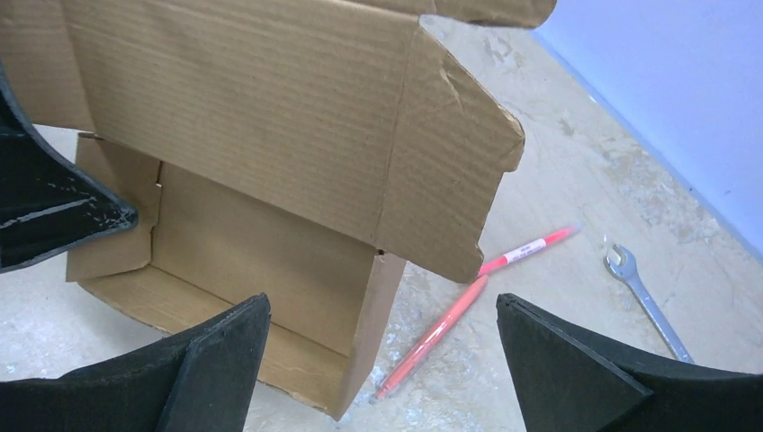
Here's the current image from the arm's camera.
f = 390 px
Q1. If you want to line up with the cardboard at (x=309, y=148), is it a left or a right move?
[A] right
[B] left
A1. B

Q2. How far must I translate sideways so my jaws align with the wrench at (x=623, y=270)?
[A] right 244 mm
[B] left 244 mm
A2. A

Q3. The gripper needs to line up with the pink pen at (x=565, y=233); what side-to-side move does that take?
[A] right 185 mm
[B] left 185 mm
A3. A

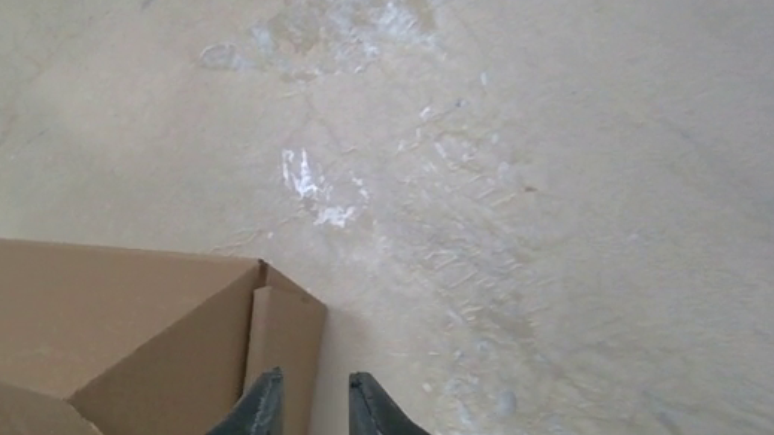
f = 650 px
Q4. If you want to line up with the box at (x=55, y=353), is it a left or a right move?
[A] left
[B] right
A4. A

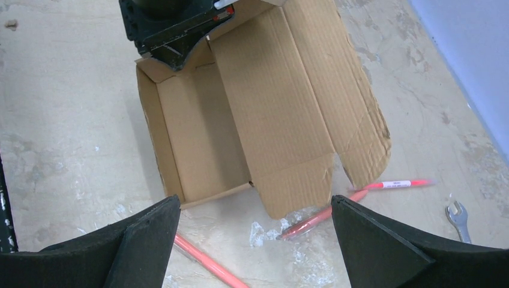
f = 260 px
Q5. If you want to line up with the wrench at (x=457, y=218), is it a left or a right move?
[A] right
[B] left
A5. A

